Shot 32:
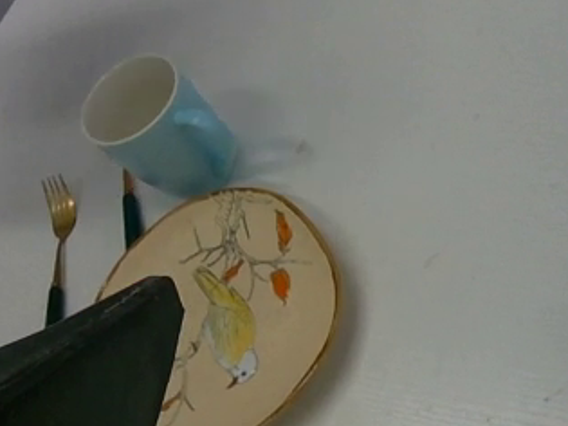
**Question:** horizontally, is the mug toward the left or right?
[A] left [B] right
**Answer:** A

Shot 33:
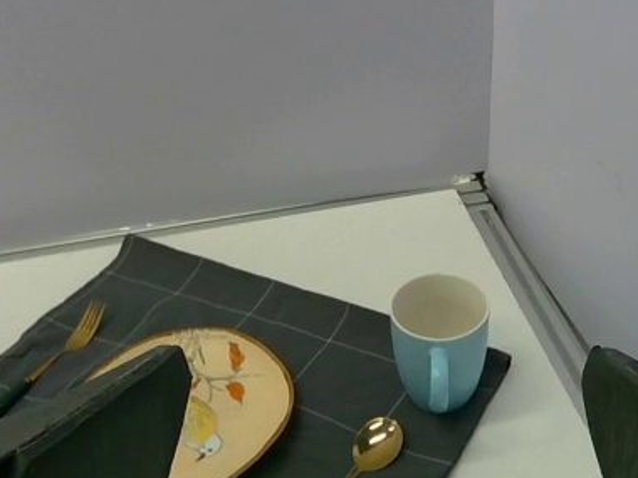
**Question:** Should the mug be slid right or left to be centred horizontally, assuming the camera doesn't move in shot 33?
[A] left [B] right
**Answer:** A

